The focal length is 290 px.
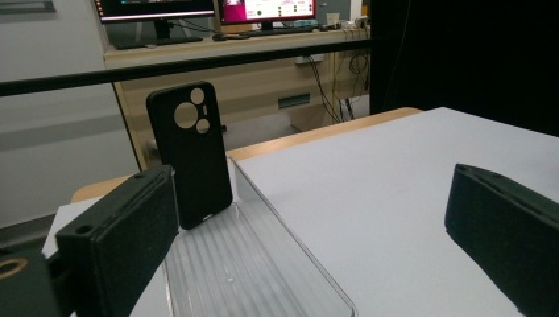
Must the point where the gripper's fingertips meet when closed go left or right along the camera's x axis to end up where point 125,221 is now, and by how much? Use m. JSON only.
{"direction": "left", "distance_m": 0.045}

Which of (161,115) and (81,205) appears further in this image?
(81,205)

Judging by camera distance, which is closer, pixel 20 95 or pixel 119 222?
pixel 119 222

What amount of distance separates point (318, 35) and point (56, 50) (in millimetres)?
1202

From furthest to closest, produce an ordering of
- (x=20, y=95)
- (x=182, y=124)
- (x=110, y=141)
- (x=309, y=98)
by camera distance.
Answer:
(x=309, y=98) → (x=182, y=124) → (x=110, y=141) → (x=20, y=95)

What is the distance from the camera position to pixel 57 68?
1.128 meters

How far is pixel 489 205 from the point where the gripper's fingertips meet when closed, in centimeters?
6.0

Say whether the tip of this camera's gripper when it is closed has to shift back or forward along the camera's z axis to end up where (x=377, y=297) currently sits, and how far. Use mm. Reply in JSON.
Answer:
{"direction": "forward", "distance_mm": 142}

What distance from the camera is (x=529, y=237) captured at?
0.065 meters

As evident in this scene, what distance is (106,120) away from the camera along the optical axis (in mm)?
1282

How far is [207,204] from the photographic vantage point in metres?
0.357

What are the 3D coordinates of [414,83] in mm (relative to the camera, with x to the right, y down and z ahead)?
(699, -388, 1484)

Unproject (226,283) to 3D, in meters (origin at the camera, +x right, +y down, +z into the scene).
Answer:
(-0.053, 0.121, 0.277)

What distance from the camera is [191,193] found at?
0.335m

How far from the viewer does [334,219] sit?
0.354 meters

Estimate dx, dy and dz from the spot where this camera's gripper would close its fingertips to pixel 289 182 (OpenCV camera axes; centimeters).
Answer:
(0.4, 3.0, 32.3)

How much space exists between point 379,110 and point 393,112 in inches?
36.65

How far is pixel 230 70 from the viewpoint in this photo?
1467 mm

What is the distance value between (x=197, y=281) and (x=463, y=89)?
1386 mm

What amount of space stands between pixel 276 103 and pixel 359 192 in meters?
1.318

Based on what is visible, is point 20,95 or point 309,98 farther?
point 309,98

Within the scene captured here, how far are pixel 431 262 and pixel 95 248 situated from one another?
310 mm

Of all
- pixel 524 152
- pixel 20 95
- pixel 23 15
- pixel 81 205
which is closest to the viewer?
pixel 81 205

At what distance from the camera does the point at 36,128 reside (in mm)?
1180

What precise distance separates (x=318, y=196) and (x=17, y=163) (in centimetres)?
140.5

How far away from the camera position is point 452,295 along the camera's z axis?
253mm

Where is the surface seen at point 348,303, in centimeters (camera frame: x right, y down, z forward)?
(4.0, 8.5, 16.8)
